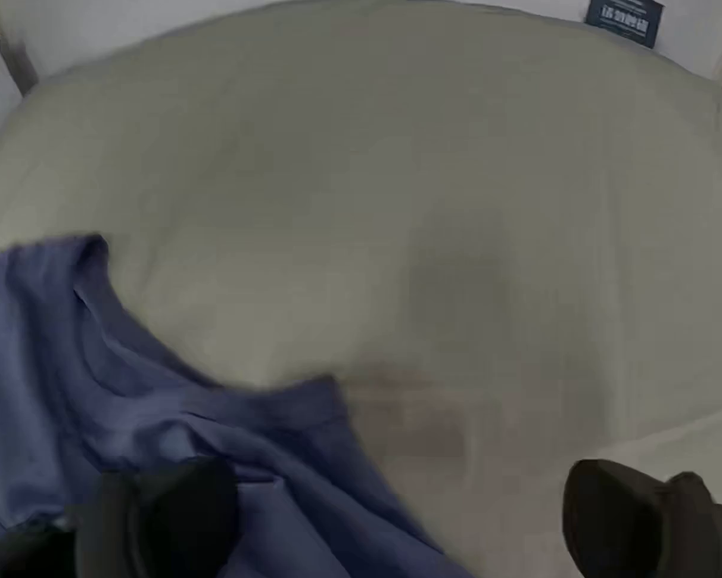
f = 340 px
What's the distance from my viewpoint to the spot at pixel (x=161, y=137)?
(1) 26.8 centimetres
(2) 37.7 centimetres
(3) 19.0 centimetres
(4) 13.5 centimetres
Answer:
3
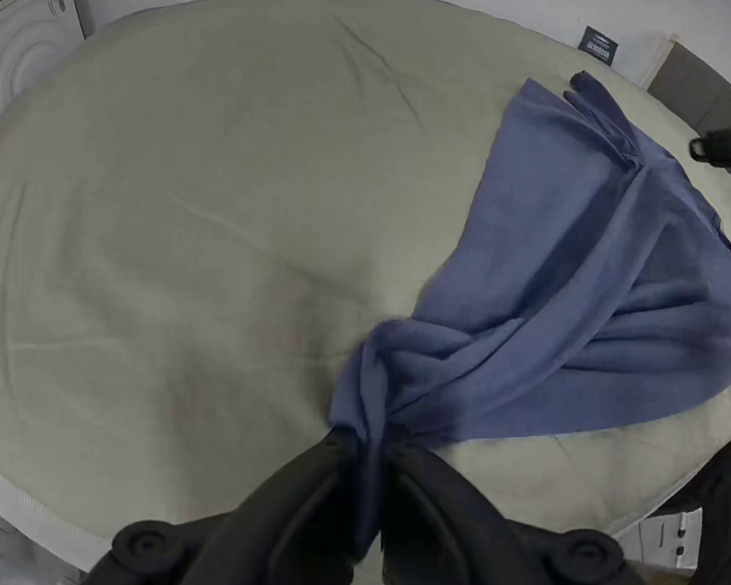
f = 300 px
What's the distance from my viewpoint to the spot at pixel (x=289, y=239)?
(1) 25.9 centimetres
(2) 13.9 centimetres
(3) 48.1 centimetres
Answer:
2
